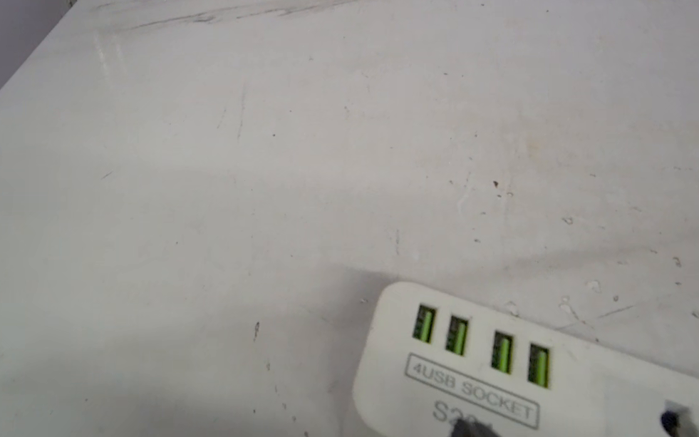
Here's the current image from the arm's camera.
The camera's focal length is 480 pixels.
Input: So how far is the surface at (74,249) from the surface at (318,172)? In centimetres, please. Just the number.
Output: 12.3
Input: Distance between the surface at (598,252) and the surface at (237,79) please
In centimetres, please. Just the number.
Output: 20.1
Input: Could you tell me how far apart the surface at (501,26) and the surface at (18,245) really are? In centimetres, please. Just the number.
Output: 31.3
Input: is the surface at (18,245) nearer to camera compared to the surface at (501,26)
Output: yes
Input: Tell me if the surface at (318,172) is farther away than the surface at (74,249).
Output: yes
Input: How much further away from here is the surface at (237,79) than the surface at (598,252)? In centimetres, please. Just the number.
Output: 6.7
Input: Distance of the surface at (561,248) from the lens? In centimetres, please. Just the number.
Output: 22.4
